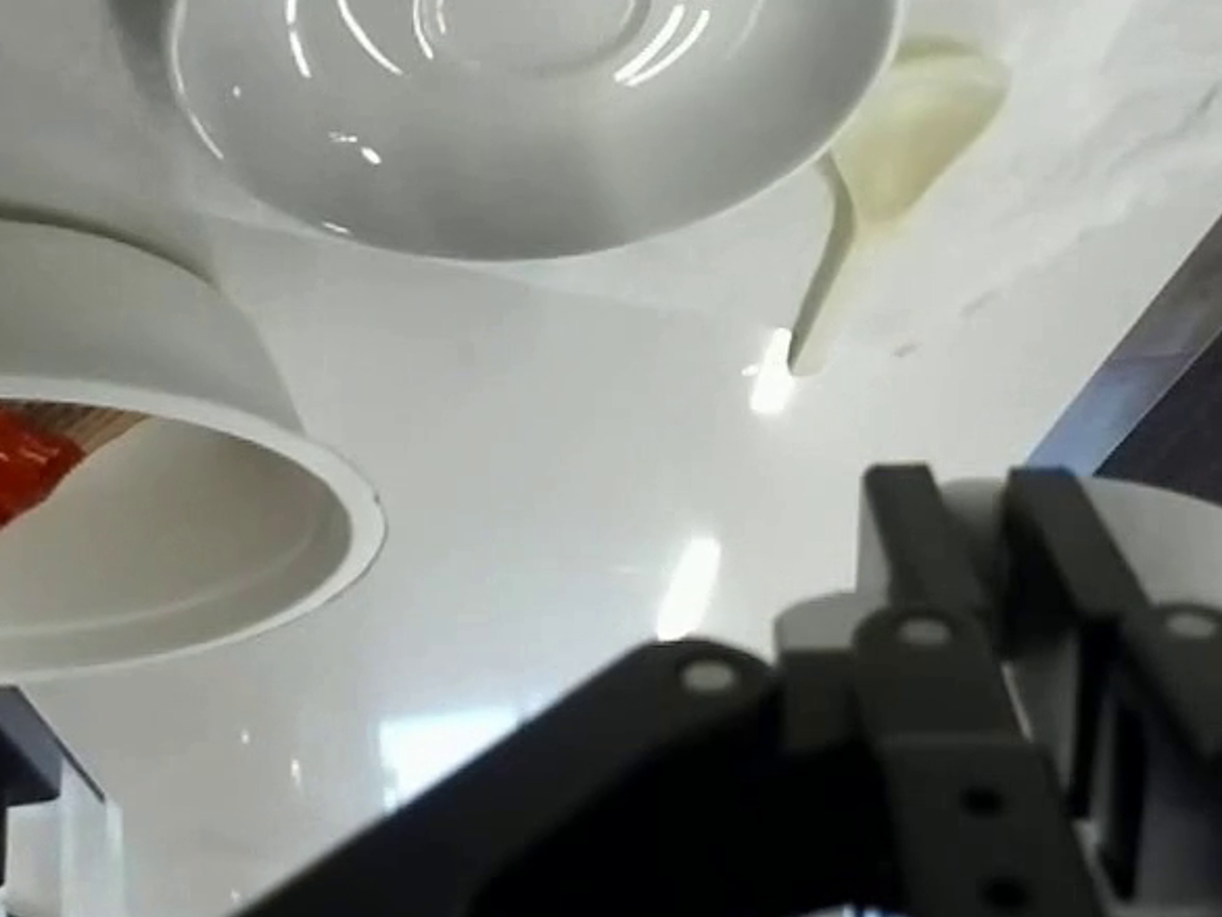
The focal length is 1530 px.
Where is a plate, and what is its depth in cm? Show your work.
Pixel: (529, 28)
Endpoints: (170, 5), (899, 5)
Size in the image = 899 - 170 = 729 px
True size ≈ 11.5 cm
Depth = focal length × true size / size in the image = 1530 × 11.5 / 729 = 24.1 cm
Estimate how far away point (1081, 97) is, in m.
0.310
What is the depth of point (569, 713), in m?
0.115
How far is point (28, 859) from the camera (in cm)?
68.3
